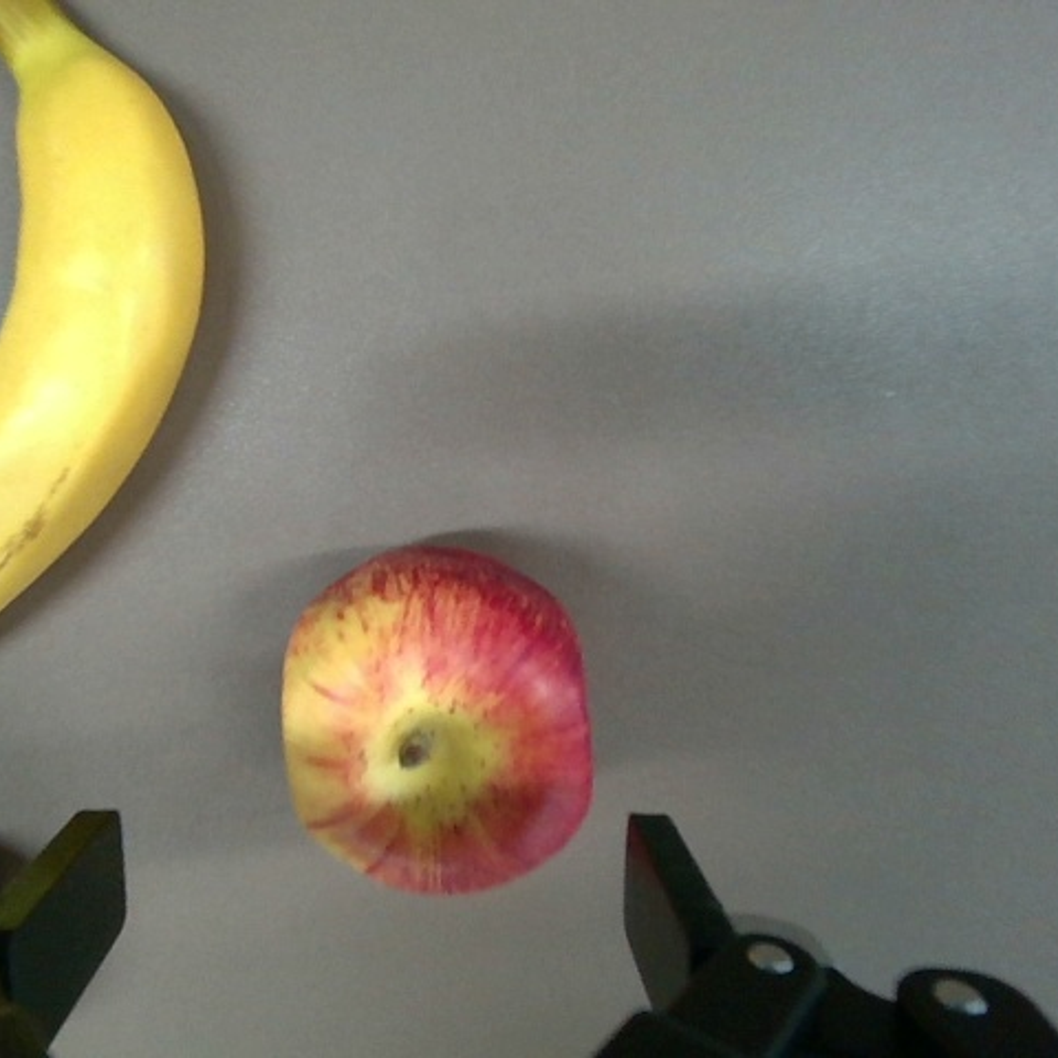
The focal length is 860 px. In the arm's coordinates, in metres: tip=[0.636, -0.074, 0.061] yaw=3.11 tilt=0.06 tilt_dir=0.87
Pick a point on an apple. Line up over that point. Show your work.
Apple: pixel (437, 717)
Going straight down, the gripper lands at: (377, 846)
Offset right in the image ≈ 0.012 m
Offset up in the image ≈ 0.026 m
Image right, in the arm's axes = (cos(yaw), sin(yaw)) = (cos(3.11), sin(3.11)) = (-1.000, 0.032)
Image up, in the arm's axes = (-sin(yaw), cos(yaw)) = (-0.032, -1.000)
Move = offset right * image right + offset up * image up = 0.012 * (-1.000, 0.032) + 0.026 * (-0.032, -1.000) = (-0.013, -0.026) m
New position = tip + move = (0.636, -0.074) + (-0.013, -0.026) = (0.623, -0.100) m
Distance to move = sqrt((-0.013)^2 + (-0.026)^2) = 0.029 m
Lined up before the move (within 0.02 m)? 0.029 >= 0.02, so no
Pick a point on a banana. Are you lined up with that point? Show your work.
Banana: pixel (3, 419)
Going straight down, the gripper lands at: (377, 846)
Offset right in the image ≈ -0.080 m
Offset up in the image ≈ 0.086 m
Image right, in the arm's axes = (cos(yaw), sin(yaw)) = (cos(3.11), sin(3.11)) = (-1.000, 0.032)
Image up, in the arm's axes = (-sin(yaw), cos(yaw)) = (-0.032, -1.000)
Move = offset right * image right + offset up * image up = -0.080 * (-1.000, 0.032) + 0.086 * (-0.032, -1.000) = (0.077, -0.089) m
New position = tip + move = (0.636, -0.074) + (0.077, -0.089) = (0.713, -0.163) m
Distance to move = sqrt(0.077^2 + (-0.089)^2) = 0.118 m
Lined up (within 0.02 m)? 0.118 >= 0.02, so no
